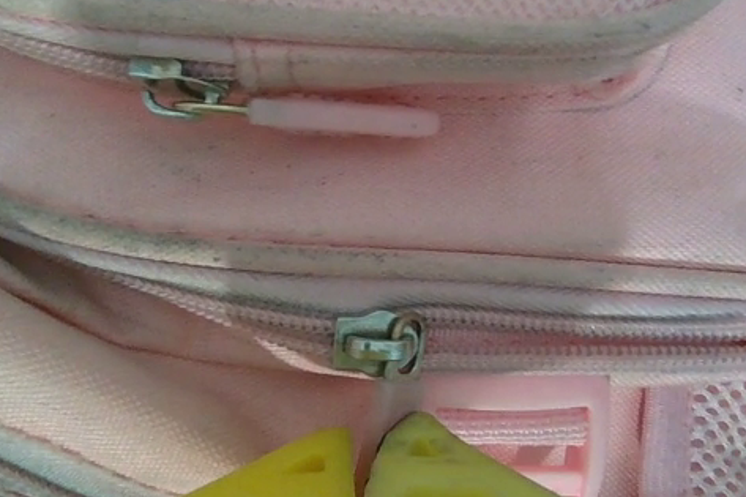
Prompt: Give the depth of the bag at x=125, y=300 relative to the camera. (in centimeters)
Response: Estimated at 9.1 centimeters.

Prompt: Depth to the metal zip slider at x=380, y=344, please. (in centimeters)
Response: I'd say 8.3 centimeters.

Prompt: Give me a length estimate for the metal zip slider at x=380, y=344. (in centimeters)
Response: I'd guess 1.2 centimeters.

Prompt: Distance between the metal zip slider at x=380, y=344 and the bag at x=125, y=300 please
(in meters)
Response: approx 0.039 meters

